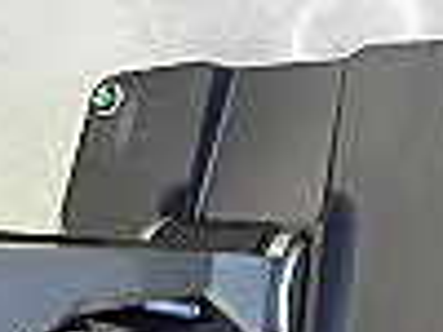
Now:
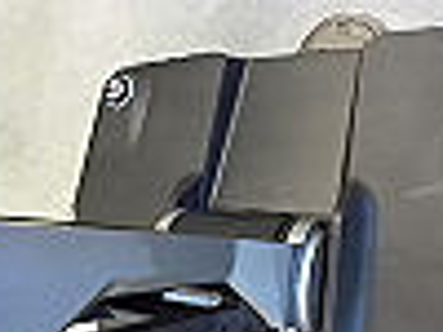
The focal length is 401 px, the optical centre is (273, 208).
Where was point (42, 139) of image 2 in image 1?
[30, 143]
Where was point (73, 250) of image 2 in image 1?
[47, 272]
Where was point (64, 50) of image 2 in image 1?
[53, 54]
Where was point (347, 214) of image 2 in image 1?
[329, 225]
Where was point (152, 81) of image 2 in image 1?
[139, 90]
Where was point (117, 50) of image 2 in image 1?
[107, 55]
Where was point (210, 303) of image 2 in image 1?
[191, 314]
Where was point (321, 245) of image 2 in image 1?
[303, 254]
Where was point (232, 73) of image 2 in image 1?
[219, 82]
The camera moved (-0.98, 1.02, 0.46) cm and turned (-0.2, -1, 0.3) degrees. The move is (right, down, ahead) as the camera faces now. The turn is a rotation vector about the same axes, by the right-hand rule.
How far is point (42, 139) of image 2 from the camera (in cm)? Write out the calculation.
In image 1: (30, 143)
Lens distortion: small
Without the rotation = (30, 143) rotated by (0.2, 1, -0.3) degrees = (39, 143)
Shift in y = 143 - 139 = 4 px, too small to triangulate
Estimated depth ≈ 107.3 cm
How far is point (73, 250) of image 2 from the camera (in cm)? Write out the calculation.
In image 1: (47, 272)
Lens distortion: small
Without the rotation = (47, 272) rotated by (0.2, 1, -0.3) degrees = (57, 271)
Shift in y = 271 - 250 = 21 px
Pixels from centre = 271 - 208 = 63 px
Depth = (focal length * move down - pixels from centre * move ahead) / shift = (401 * 1.02 - 63 * 0.46) / 21 = (409.02 - 28.98) / 21 = 380.04 / 21 = 18.1 cm
